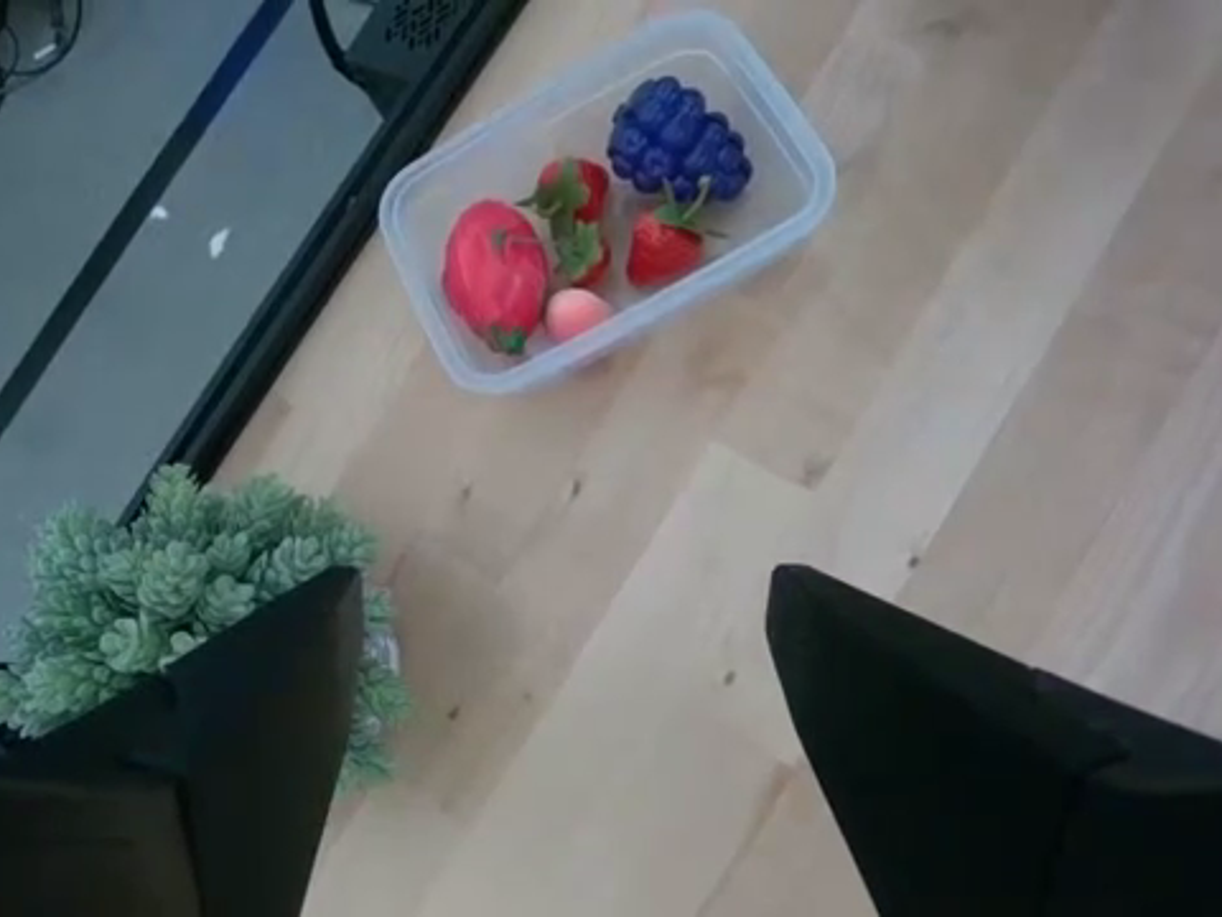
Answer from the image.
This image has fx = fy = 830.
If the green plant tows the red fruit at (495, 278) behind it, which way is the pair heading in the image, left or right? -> left
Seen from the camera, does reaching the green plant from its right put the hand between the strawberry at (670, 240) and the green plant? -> yes
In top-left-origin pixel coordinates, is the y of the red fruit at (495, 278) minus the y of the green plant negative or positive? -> negative
